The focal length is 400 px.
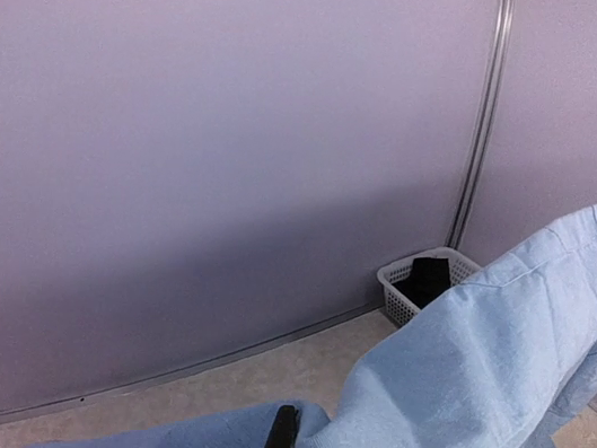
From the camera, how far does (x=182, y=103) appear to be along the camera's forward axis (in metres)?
0.500

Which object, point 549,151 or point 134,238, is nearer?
point 134,238

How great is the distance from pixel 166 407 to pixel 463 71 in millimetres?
883

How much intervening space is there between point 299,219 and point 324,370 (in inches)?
11.71

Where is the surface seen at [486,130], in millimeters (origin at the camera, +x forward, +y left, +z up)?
(847, -442, 219)

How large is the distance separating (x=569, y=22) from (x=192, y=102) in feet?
2.414

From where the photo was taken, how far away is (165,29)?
1.448ft

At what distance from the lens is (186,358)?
705 mm

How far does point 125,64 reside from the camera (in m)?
0.436

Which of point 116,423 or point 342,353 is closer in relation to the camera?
point 116,423

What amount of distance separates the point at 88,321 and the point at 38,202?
21.4 centimetres

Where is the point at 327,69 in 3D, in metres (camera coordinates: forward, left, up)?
(0.595, -0.047, 0.243)

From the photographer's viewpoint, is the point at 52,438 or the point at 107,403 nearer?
the point at 52,438

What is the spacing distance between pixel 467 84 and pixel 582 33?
28.7 cm

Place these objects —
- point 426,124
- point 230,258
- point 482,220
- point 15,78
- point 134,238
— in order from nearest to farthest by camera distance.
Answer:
point 15,78 → point 134,238 → point 230,258 → point 426,124 → point 482,220

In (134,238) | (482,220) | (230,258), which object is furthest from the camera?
(482,220)

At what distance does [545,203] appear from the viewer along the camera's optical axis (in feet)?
2.460

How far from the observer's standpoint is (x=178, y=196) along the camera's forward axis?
0.559 metres

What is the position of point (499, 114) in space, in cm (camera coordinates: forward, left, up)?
(80.7, -45.8, 24.8)

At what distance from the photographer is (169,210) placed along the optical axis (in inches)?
22.02

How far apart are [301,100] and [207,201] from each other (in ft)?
0.694

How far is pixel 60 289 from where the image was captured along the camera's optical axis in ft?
1.676

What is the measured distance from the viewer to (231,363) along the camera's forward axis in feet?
2.394
